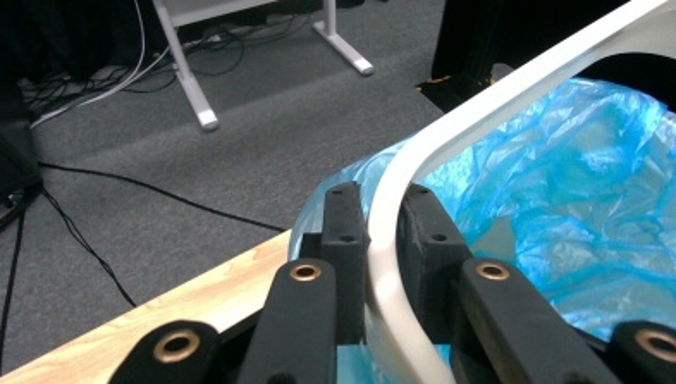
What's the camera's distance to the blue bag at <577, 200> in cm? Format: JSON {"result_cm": 20.3}
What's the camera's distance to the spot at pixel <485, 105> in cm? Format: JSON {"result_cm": 11.6}
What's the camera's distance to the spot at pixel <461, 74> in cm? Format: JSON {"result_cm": 157.8}
